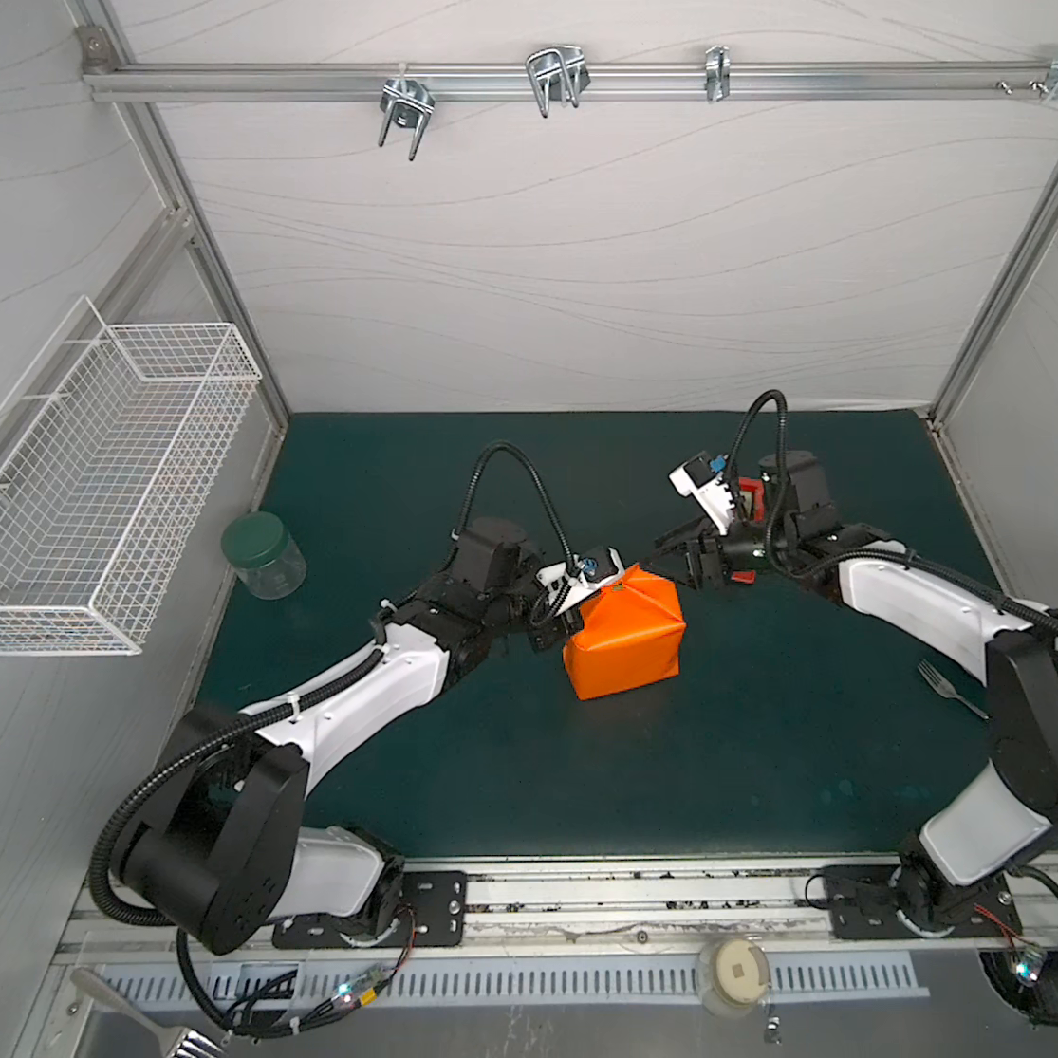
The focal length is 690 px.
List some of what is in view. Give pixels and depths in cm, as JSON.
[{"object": "green lidded glass jar", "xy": [271, 564], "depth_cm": 94.0}, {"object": "white wire basket", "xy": [66, 521], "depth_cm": 70.0}, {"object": "aluminium base rail", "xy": [688, 907], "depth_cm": 76.4}, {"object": "white vented cable duct", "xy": [123, 988], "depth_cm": 70.8}]
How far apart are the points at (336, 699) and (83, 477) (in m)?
0.447
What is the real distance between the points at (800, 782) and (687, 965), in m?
0.241
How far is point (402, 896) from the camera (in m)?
0.755
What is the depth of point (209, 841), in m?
0.440
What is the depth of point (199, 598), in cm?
104.6
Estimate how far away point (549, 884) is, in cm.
77.4
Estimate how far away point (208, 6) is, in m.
0.795
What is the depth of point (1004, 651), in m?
0.481
